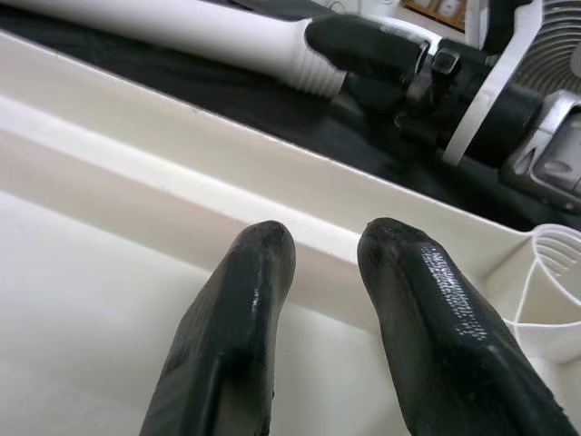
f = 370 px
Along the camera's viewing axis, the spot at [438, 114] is 18.7 cm out.
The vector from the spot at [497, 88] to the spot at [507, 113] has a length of 1.3 cm.
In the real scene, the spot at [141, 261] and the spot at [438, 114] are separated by 15.6 cm, point to point.
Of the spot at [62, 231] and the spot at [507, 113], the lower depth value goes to the spot at [62, 231].
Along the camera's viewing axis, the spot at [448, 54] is 17.5 cm out.
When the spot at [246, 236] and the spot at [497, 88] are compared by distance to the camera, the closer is the spot at [246, 236].
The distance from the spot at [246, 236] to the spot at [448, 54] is 15.1 cm.
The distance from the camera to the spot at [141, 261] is 13.2 cm.
